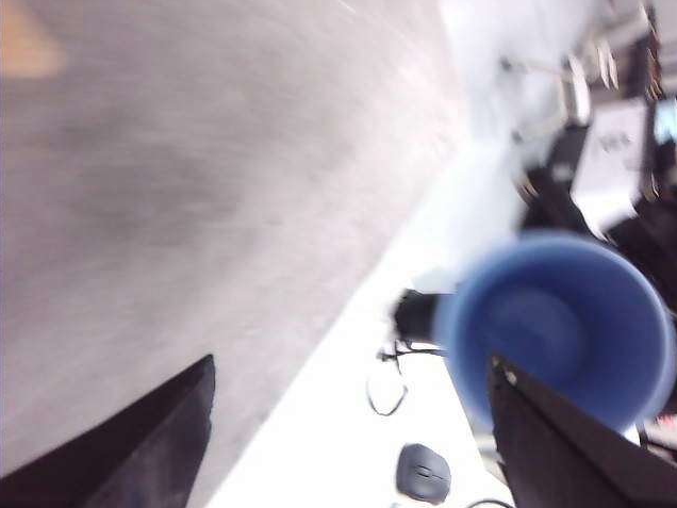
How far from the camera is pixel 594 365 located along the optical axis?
0.674ft

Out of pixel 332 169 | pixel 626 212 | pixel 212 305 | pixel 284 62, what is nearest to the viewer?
pixel 626 212

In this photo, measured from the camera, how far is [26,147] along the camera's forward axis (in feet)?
0.89

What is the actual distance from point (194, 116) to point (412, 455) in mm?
421

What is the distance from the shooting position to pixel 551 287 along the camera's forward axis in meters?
0.21

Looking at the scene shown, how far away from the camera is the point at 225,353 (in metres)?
0.37

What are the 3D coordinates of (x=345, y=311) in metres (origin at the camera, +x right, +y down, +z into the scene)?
(0.007, 0.059, 0.492)

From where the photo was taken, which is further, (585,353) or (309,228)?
(309,228)

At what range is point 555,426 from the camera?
0.09 meters

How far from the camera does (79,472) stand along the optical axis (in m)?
0.07

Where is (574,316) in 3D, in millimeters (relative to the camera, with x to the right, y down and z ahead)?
(106, 28, 215)

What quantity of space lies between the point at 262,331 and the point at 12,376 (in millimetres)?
177

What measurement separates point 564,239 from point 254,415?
0.28 metres

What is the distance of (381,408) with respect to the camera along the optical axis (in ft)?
1.73

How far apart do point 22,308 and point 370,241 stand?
34.4cm

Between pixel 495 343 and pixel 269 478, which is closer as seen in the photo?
pixel 495 343

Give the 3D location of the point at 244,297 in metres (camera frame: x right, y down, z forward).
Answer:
(-0.075, 0.035, 0.387)

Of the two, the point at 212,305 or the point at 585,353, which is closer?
the point at 585,353

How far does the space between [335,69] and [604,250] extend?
38.4 centimetres

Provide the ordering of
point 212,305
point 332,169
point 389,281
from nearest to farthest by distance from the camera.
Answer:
point 212,305 → point 332,169 → point 389,281

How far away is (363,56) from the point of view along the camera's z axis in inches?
21.52

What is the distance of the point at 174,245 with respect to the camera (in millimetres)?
339

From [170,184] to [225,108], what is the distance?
8.4cm
